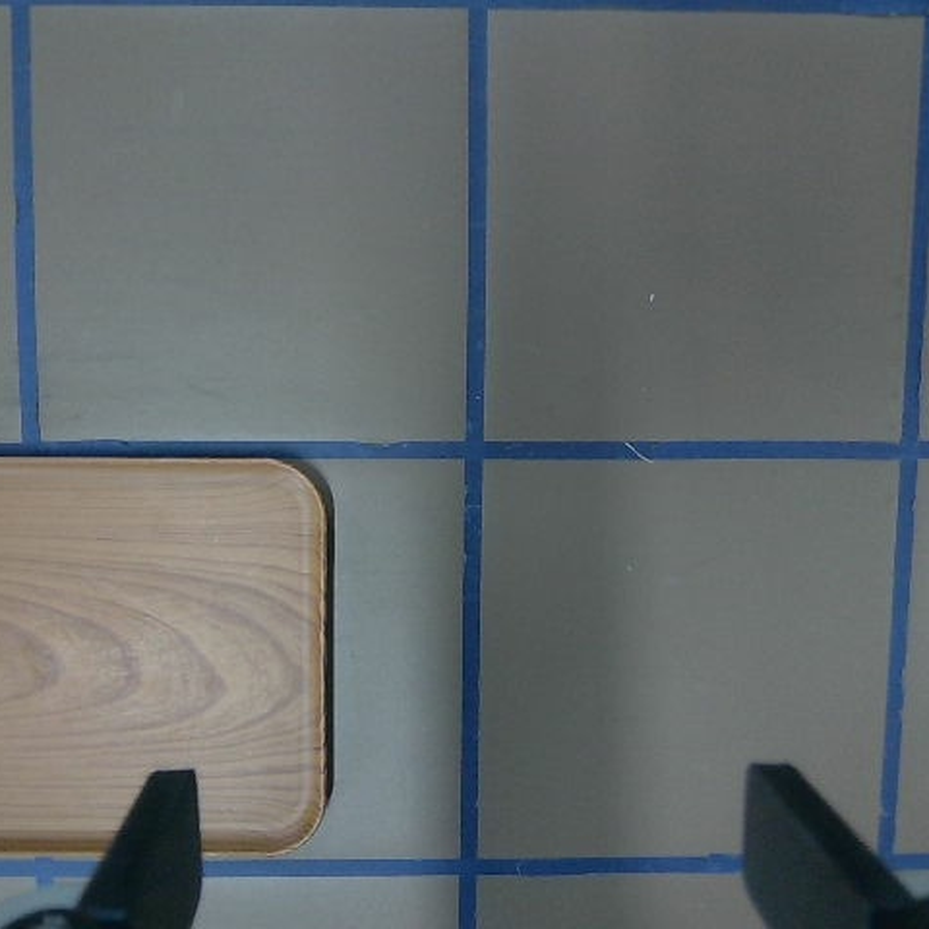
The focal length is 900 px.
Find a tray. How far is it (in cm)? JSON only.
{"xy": [14, 637], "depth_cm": 50.0}
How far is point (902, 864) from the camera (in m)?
0.52
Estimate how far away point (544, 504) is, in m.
0.50
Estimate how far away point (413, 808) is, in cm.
51.4
